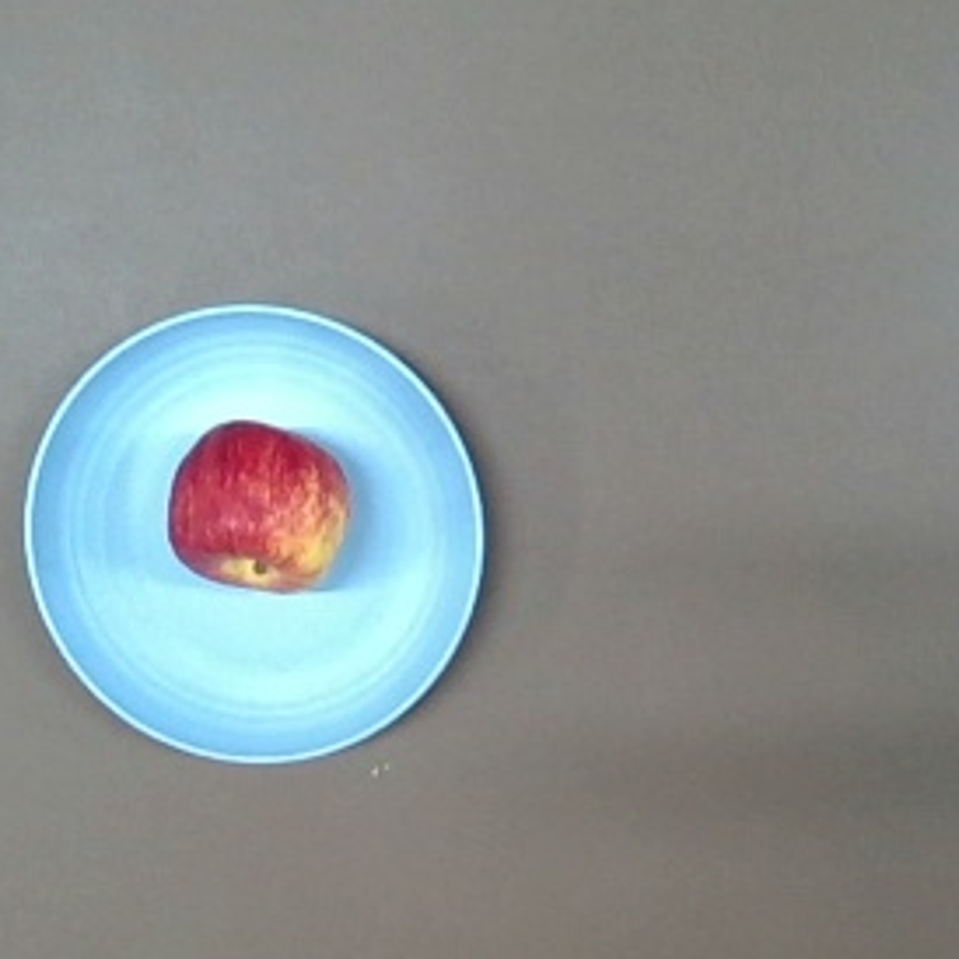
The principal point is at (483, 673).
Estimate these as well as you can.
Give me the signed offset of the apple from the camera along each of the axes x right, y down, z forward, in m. [-0.087, -0.067, 0.525]
